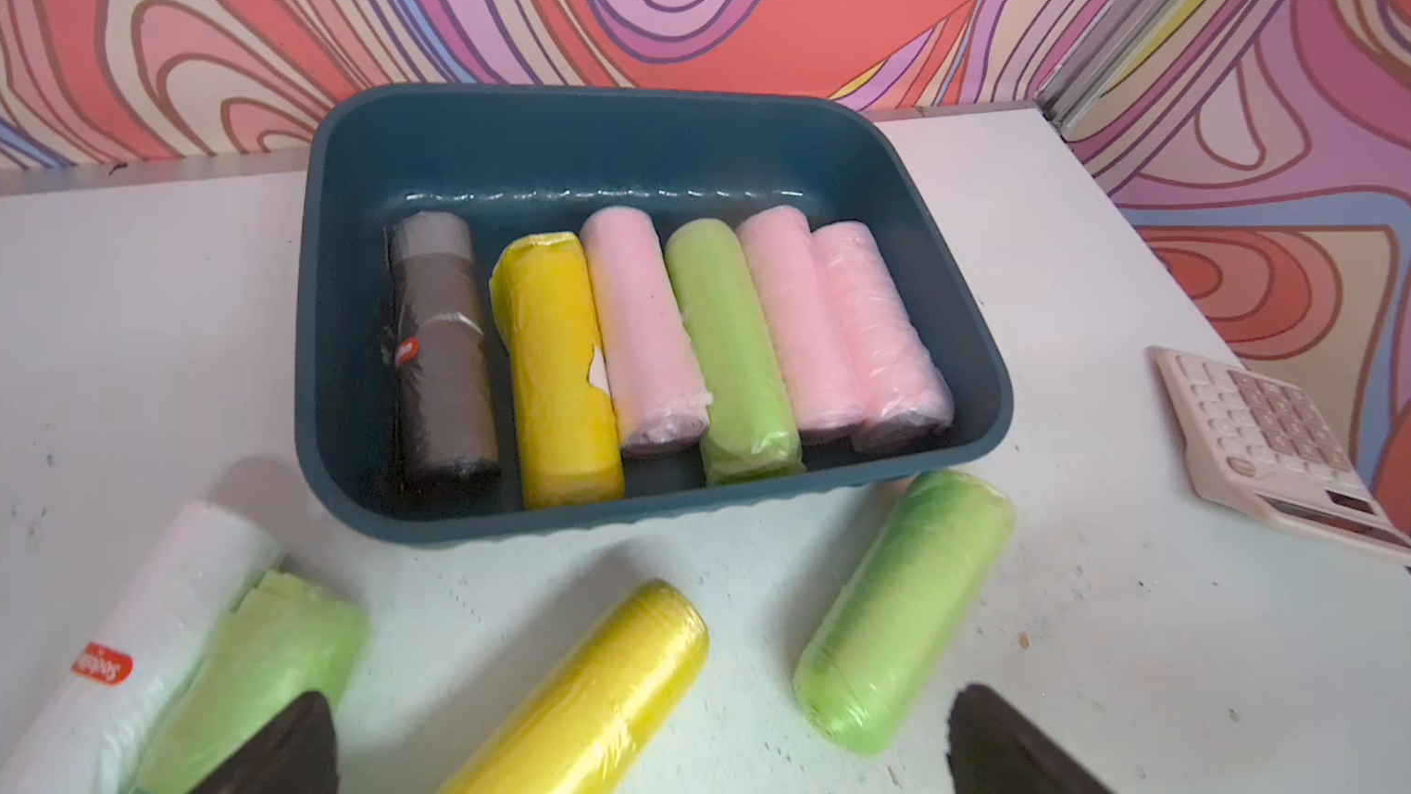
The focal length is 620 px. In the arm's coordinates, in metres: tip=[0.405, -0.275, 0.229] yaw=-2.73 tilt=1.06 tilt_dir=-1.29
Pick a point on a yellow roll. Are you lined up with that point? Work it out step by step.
Yellow roll: pixel (542, 753)
Going straight down, the gripper lands at: (537, 776)
Error right in the picture ≈ 0.001 m
Error up in the picture ≈ 0.007 m
Picture right, in the arm's axes = (cos(yaw), sin(yaw)) = (cos(-2.73), sin(-2.73)) = (-0.916, -0.400)
Picture up, in the arm's axes = (-sin(yaw), cos(yaw)) = (0.400, -0.916)
Move = error right × picture right + error up × picture up = 0.001 × (-0.916, -0.400) + 0.007 × (0.400, -0.916) = (0.002, -0.007) m
New position = tip + move = (0.405, -0.275) + (0.002, -0.007) = (0.407, -0.282) m
Distance to move = √(0.002² + (-0.007)²) = 0.007 m
Lined up (within 0.02 m)? 0.007 < 0.02, so yes
